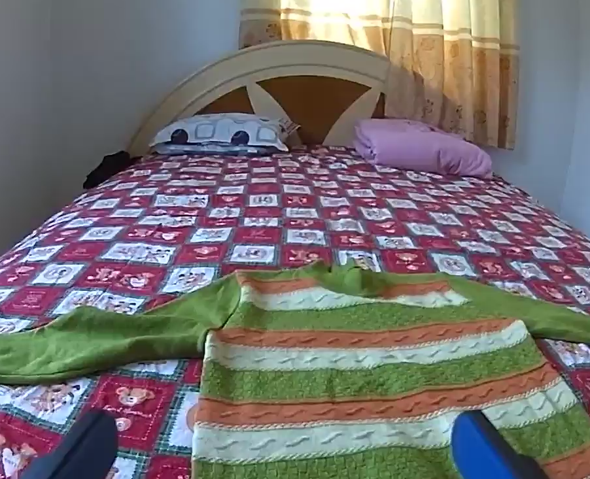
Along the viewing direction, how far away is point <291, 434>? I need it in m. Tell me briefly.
The camera is 0.33 m from point <291, 434>.
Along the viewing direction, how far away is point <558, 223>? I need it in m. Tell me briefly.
The camera is 1.12 m from point <558, 223>.
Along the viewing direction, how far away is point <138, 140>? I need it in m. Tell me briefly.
The camera is 2.01 m from point <138, 140>.
